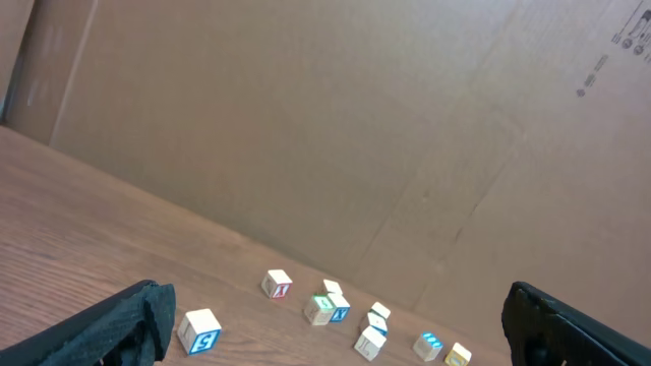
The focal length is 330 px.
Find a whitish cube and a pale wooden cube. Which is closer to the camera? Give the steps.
Whitish cube: pixel (428, 346), depth ≈ 53.6 cm
Pale wooden cube: pixel (199, 328), depth ≈ 34.2 cm
Depths: 34.2 < 53.6
Closer: pale wooden cube
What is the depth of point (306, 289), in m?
0.572
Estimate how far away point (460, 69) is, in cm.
58.2
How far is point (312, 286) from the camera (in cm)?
59.2
